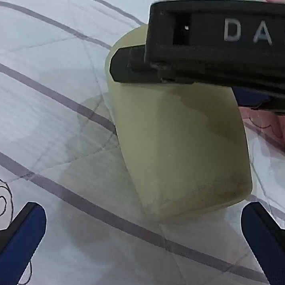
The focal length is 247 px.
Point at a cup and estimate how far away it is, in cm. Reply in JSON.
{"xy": [180, 148], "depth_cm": 11.9}
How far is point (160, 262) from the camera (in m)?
0.14
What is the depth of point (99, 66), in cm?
19.4
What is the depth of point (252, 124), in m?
0.22
